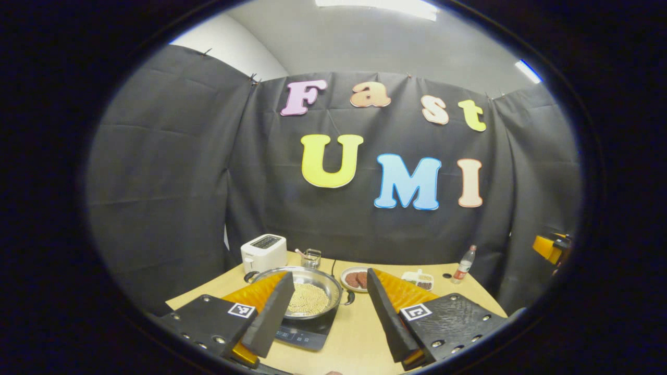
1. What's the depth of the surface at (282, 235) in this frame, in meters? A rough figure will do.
0.87 meters
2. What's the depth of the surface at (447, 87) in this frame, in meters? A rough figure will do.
0.69 meters
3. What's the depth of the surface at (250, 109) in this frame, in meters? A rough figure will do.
0.87 meters
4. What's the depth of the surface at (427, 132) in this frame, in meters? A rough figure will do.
0.74 meters
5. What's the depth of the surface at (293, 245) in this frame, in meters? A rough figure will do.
0.86 meters
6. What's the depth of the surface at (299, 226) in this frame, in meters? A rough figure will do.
0.86 meters
